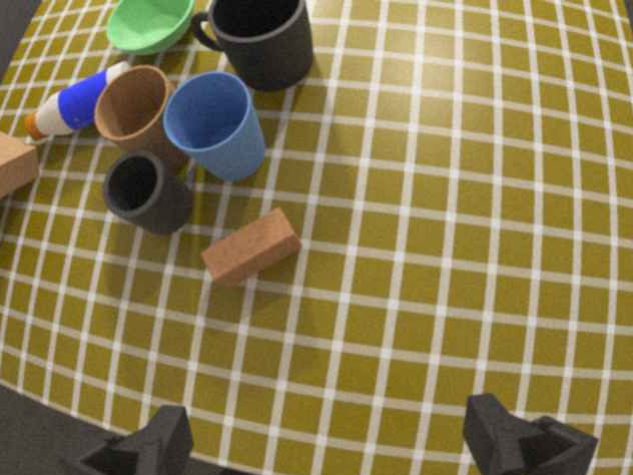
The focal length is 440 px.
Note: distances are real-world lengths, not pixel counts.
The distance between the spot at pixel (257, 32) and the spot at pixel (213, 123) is 11 cm.
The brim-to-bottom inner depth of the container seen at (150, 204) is 5 cm.
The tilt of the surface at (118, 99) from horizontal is 90°.
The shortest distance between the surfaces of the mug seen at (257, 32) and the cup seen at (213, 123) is 3 cm.
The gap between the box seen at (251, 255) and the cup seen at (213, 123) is 5 cm.
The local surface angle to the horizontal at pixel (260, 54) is 90°.
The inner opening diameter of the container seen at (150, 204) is 4 cm.
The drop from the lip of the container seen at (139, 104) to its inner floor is 6 cm.
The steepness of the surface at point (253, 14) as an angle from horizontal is 88°.
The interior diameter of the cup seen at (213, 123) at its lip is 6 cm.
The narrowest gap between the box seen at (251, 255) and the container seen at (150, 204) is 4 cm.
